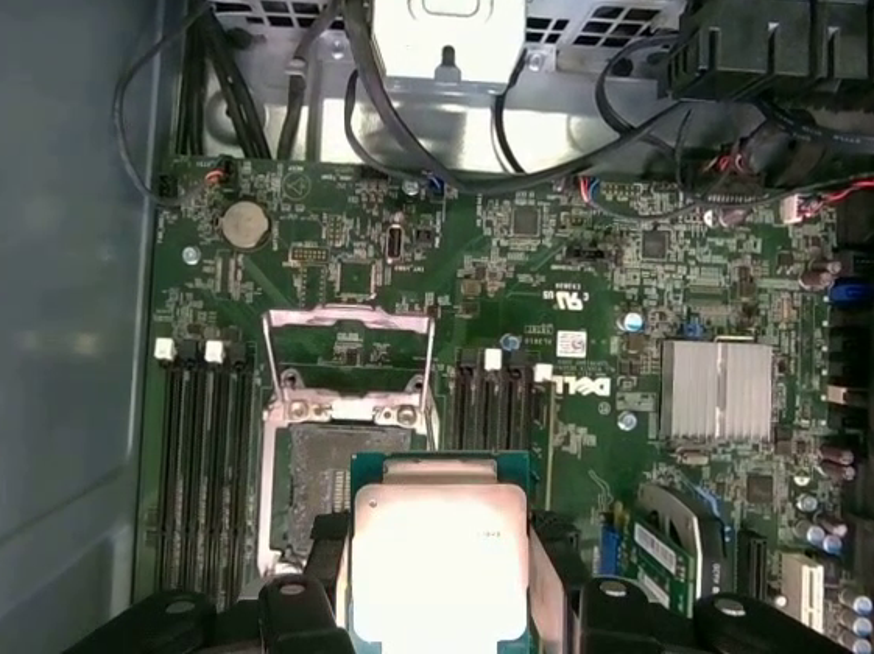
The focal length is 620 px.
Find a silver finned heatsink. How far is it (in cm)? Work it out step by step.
Location: (715, 382)
Edge pixels: (663, 390), (772, 392)
Apparent size = √((772 − 663)² + (392 − 390)²) = 109 px
Actual size ≈ 4.7 cm
Distance = focal length × actual size ÷ apparent size = 620 × 4.7 ÷ 109 = 26.7 cm
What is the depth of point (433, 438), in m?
0.27
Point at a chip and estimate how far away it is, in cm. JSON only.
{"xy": [653, 240], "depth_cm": 27.5}
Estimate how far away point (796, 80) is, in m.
0.21
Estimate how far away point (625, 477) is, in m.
0.27
